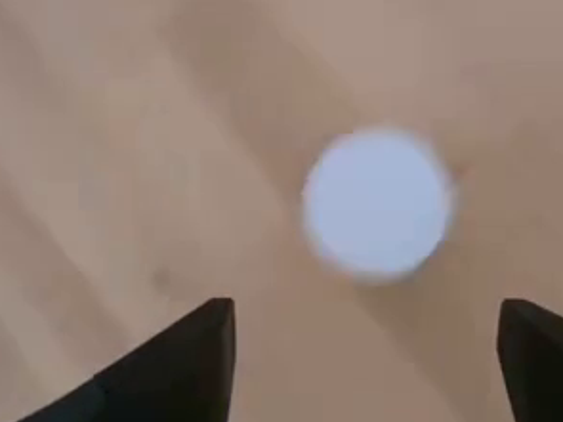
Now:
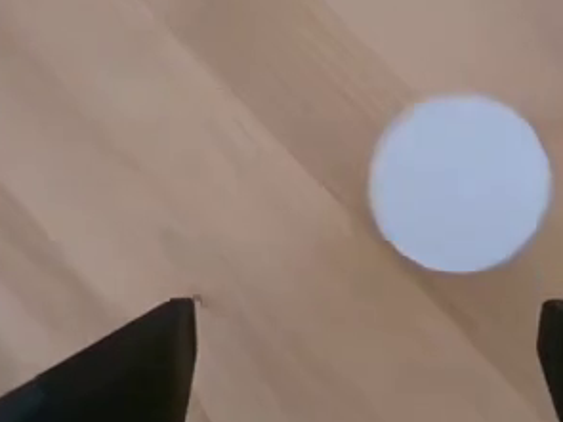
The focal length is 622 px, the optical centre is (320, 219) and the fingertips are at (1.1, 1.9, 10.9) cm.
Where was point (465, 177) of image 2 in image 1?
[376, 199]
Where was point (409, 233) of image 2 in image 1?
[341, 236]
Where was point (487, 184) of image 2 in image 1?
[392, 206]
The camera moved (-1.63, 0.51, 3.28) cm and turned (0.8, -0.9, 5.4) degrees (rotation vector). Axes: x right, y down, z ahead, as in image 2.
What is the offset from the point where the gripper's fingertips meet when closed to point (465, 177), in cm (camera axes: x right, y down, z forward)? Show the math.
Match in image 1: (376, 199)
Lens distortion: small
Without the rotation = (376, 199) rotated by (-0.8, 0.9, -5.4) degrees = (384, 202)
Disparity in x = 384 - 465 = -81 px
Pixels from centre = 384 - 320 = 64 px
Depth = (focal length * move right - pixels from centre * move ahead) / disparity = (622 * (-1.63) - 64 * 3.28) / (-81) = (-1013.86 - 209.92) / (-81) = -1223.78 / (-81) = 15.1 cm
Right of the camera = (x - centre x) * depth / focal length = (465 - 320) * 15.1 / 622 = 3.5 cm
Down from the camera = (y - centre y) * depth / focal length = (177 - 219) * 15.1 / 622 = -1.0 cm
From the fingertips = (right, down, depth) - fingertips = (3.5, -1.0, 15.1) - (1.1, 1.9, 10.9) = (2.4, -2.9, 4.2) cm
Between the fingers? no
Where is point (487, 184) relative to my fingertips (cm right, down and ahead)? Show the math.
Match in image 1: (392, 206)
Lens distortion: small
Without the rotation = (392, 206) rotated by (-0.8, 0.9, -5.4) degrees = (401, 207)
Disparity in x = 401 - 487 = -86 px
Pixels from centre = 401 - 320 = 81 px
Depth = (focal length * move right - pixels from centre * move ahead) / disparity = (622 * (-1.63) - 81 * 3.28) / (-86) = (-1013.86 - 265.68) / (-86) = -1279.54 / (-86) = 14.9 cm
Right of the camera = (x - centre x) * depth / focal length = (487 - 320) * 14.9 / 622 = 4.0 cm
Down from the camera = (y - centre y) * depth / focal length = (184 - 219) * 14.9 / 622 = -0.8 cm
From the fingertips = (right, down, depth) - fingertips = (4.0, -0.8, 14.9) - (1.1, 1.9, 10.9) = (2.9, -2.7, 4.0) cm
Between the fingers? no
